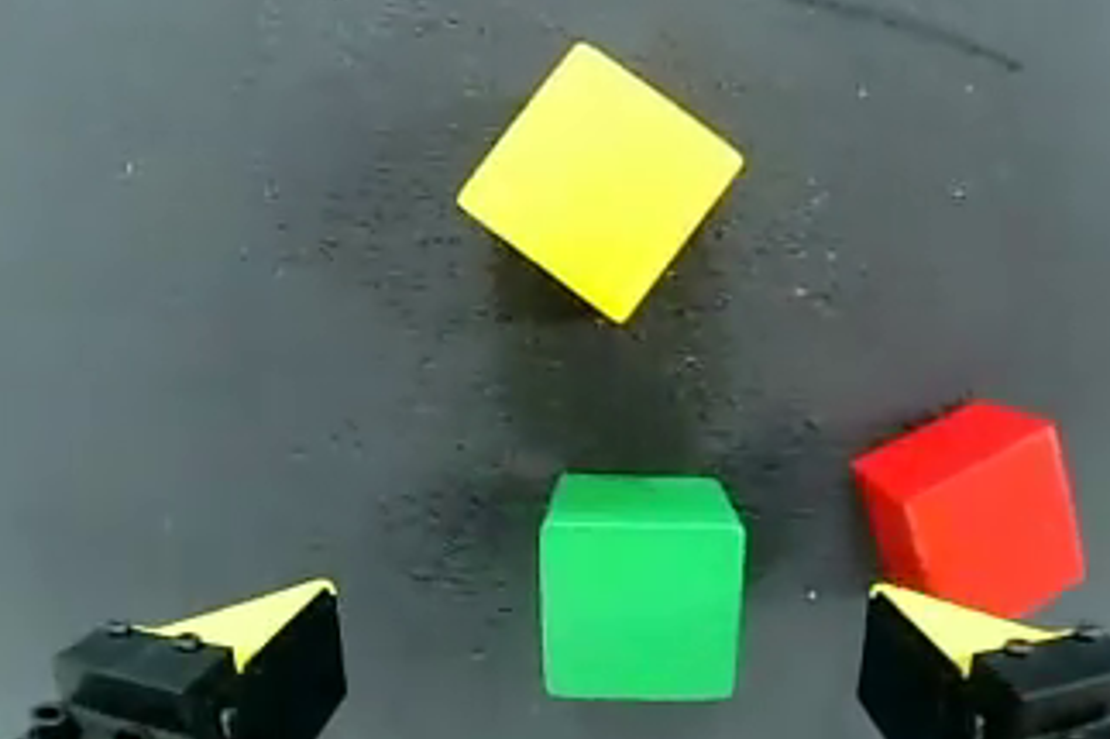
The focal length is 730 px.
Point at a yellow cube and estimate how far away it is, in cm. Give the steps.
Pixel: (603, 177)
Edge pixels: (515, 117), (683, 242)
Size in the image = √((683 − 515)² + (242 − 117)²) = 209 px
Actual size ≈ 3.0 cm
Depth = focal length × actual size / size in the image = 730 × 3.0 / 209 = 10.5 cm
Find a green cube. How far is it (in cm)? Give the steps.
Pixel: (640, 555)
Edge pixels: (541, 587), (740, 587)
Size in the image = 740 − 541 = 199 px
Actual size ≈ 3.0 cm
Depth = focal length × actual size / size in the image = 730 × 3.0 / 199 = 11.0 cm
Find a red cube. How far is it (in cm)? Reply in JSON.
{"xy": [967, 496], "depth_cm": 10.0}
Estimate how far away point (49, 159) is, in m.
0.13
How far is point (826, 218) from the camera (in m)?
0.13
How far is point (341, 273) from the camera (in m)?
0.13
